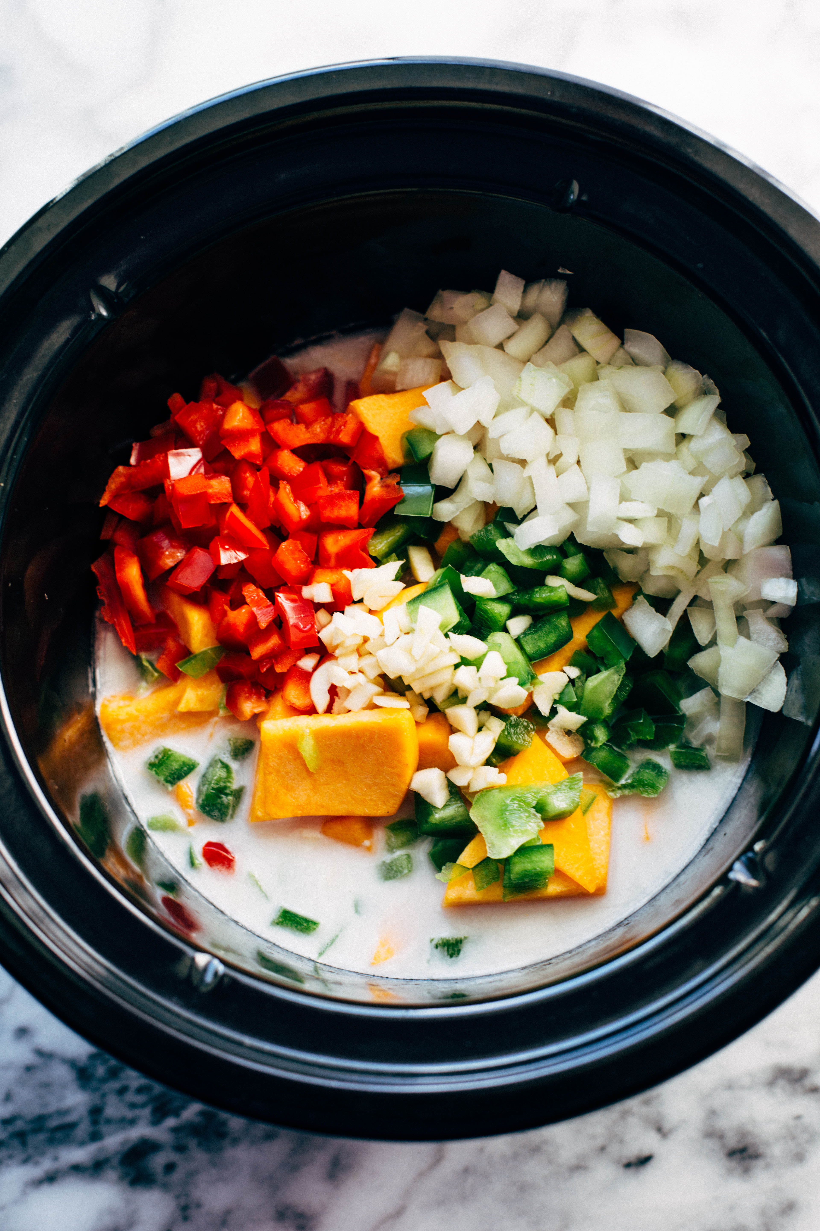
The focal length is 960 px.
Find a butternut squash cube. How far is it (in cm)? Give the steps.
Location: (341, 764)
Endpoints: (256, 781), (417, 748)
Apparent size = √((417 − 256)² + (781 − 748)²) = 164 px
Physical size ≈ 4.6 cm
Depth = focal length × physical size / apparent size = 960 × 4.6 / 164 = 26.9 cm
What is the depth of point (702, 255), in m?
0.242
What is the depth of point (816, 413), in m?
0.239
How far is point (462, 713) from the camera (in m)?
0.266
